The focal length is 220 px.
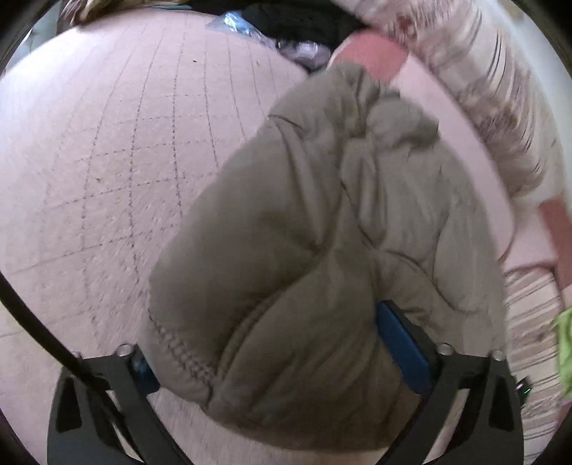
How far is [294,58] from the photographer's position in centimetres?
31.6

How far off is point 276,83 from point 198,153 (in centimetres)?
20.2

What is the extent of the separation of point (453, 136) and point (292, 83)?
34.1 centimetres

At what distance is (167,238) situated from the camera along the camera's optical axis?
4.87 inches

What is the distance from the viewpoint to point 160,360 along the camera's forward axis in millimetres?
64

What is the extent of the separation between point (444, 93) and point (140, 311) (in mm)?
576

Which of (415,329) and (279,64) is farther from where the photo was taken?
(279,64)

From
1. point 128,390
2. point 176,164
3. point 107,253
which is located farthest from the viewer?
point 176,164

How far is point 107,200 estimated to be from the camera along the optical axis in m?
0.11

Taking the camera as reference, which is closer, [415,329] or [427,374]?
[427,374]

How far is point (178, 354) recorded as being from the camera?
68 millimetres

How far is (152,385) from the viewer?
0.187ft

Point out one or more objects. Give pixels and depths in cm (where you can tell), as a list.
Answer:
- quilted bed [125, 142]: 12.4 cm
- olive padded jacket [321, 233]

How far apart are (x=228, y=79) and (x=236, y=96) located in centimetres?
3.6

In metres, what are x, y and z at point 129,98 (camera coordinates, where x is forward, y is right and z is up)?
(0.135, -0.146, 0.133)

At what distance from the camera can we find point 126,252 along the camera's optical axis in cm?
10.6

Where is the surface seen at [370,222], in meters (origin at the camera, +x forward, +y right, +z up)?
(0.124, 0.050, 0.010)

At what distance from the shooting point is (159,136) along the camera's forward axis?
0.14 meters
